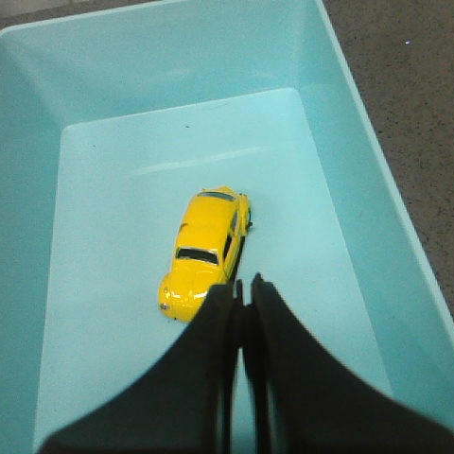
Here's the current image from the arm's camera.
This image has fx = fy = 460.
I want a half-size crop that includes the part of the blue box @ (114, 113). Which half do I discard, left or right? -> right
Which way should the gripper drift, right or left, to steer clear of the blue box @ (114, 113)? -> right
